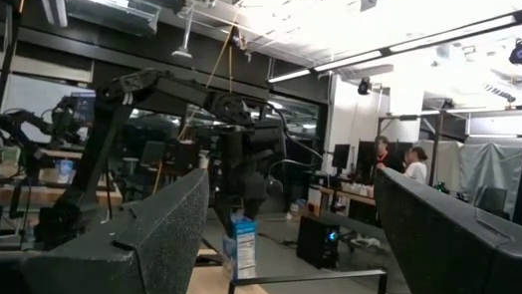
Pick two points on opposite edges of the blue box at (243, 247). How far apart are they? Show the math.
True size ≈ 6.7 cm
Endpoints: (222, 247), (255, 247)
Apparent size = 255 - 222 = 33 px
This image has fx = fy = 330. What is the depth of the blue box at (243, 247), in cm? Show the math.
Depth = focal length × true size / apparent size = 330 × 6.7 / 33 = 67.0 cm
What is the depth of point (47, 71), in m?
4.174
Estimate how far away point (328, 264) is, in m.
3.388
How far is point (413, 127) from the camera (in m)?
4.828
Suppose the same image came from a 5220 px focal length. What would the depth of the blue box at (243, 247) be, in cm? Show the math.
Depth = focal length × true size / apparent size = 5220 × 6.7 / 33 = 1059.8 cm
